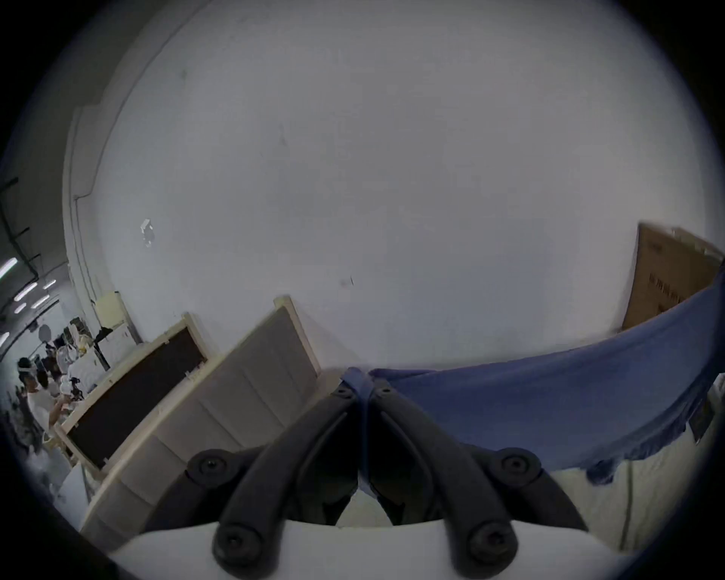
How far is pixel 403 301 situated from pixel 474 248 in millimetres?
289

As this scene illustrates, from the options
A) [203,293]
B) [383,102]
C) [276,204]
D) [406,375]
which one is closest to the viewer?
[383,102]

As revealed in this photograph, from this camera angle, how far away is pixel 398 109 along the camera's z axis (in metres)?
0.46

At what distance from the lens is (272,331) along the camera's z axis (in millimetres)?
708

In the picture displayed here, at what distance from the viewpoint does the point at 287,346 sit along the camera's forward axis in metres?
0.77

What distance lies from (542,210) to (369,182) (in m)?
0.54

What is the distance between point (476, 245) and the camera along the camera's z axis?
57.5 cm

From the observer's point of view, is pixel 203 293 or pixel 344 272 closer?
pixel 344 272

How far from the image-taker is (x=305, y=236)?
0.70 meters

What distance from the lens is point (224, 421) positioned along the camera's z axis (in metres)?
0.43

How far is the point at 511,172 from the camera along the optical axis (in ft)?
1.50

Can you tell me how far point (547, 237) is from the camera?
49.4cm

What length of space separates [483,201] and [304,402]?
0.95 m

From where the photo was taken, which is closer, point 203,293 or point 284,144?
point 284,144

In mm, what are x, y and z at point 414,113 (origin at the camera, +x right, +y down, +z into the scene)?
(146, -503, 459)

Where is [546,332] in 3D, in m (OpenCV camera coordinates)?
(0.695, 0.155, 0.612)

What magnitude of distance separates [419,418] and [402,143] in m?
0.65

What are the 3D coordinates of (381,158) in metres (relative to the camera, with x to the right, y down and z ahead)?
(0.055, -0.380, 0.541)

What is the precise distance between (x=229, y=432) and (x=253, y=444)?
0.10 m

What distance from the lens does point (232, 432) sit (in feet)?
1.45

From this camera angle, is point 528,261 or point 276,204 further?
point 276,204

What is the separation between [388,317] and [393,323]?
0.102 feet

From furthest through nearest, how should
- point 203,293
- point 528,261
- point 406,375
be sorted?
point 203,293 → point 406,375 → point 528,261
